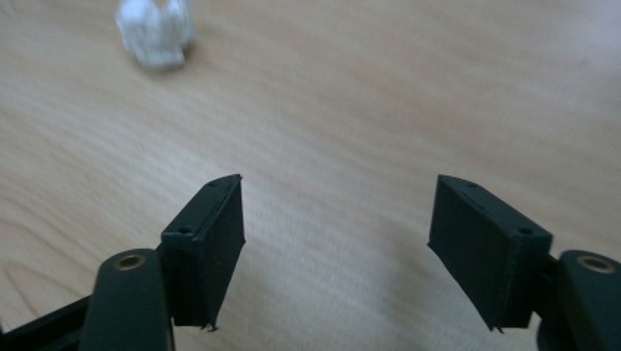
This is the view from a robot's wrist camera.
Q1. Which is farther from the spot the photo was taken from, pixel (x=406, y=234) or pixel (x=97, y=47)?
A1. pixel (x=97, y=47)

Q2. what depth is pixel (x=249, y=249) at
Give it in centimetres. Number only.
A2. 12.1

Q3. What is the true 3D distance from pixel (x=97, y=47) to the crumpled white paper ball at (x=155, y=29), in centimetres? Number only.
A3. 4.2

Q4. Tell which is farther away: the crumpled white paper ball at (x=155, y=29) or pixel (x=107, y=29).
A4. pixel (x=107, y=29)

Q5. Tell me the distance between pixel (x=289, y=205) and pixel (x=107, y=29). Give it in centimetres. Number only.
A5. 14.0

